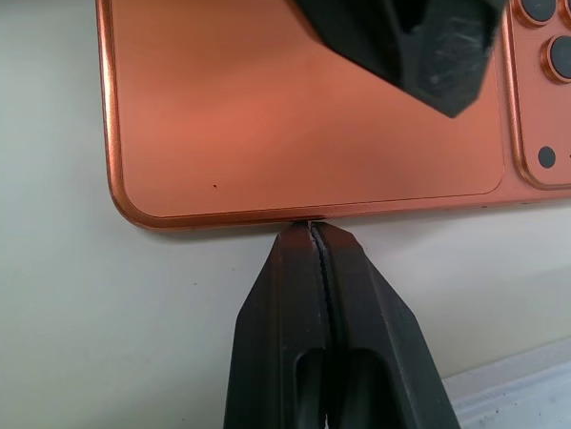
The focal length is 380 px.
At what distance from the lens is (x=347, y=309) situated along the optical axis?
0.063 meters

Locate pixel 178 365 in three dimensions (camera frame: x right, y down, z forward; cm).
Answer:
(-2.6, 3.8, 9.3)

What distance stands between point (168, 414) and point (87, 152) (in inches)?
2.65

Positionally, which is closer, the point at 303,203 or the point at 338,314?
the point at 338,314

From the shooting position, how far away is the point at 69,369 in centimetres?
8.7

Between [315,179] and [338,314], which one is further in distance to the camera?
[315,179]

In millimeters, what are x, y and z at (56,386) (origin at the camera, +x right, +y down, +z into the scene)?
(-53, 40, 86)

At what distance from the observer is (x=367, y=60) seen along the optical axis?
0.064 m

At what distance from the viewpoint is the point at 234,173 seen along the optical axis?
0.285 feet

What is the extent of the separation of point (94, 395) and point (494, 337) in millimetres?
108

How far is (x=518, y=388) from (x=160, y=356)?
9.7 centimetres

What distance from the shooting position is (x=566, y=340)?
116 millimetres

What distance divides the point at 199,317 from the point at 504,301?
0.299 ft

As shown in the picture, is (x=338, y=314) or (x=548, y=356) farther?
(x=548, y=356)

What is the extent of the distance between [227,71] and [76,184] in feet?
0.154

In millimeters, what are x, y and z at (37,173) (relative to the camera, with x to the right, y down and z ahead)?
(-60, -10, 89)

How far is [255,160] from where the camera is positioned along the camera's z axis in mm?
88

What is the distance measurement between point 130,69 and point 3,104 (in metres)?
0.035

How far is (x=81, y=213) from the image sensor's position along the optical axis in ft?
0.304

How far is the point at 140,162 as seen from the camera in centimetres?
8.2

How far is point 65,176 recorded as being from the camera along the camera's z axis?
91 millimetres
